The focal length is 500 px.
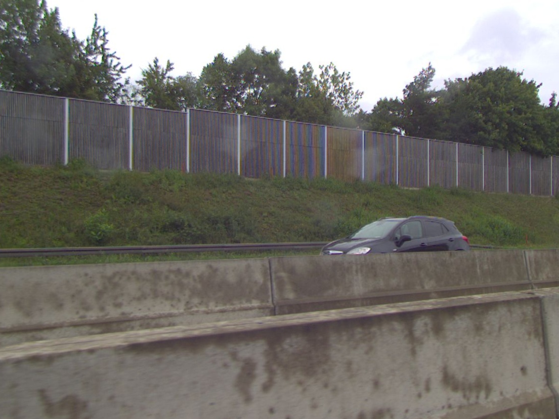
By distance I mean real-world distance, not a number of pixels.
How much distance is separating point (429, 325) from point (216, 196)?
29837 millimetres

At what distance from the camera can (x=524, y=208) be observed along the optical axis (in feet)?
161

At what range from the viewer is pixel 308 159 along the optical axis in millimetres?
40587

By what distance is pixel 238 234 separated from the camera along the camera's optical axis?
2873 cm

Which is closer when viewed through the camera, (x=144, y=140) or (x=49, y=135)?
(x=49, y=135)

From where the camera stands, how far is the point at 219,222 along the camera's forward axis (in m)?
29.1

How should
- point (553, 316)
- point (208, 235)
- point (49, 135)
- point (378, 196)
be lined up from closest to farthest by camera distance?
point (553, 316) → point (208, 235) → point (49, 135) → point (378, 196)

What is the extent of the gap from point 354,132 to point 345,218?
1128 centimetres

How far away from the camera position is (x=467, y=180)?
5068 cm

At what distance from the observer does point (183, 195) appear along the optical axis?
31.1m

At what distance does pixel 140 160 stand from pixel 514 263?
27613 mm

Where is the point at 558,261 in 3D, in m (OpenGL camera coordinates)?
(6.06, -1.08, -10.90)

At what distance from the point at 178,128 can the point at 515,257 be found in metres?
28.2

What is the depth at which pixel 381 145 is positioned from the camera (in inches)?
1760

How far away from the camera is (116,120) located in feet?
107

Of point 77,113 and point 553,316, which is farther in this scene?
point 77,113

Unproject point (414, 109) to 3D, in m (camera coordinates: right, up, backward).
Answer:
(13.42, 9.60, -49.96)

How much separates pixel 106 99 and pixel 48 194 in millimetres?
8350

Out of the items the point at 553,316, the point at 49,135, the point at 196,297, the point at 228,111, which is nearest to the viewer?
the point at 553,316

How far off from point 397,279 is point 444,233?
15.3ft

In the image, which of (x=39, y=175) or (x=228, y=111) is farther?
(x=228, y=111)

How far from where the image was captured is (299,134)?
40.2 m

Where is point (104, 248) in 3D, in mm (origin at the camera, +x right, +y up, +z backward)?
(-7496, -1626, -21274)
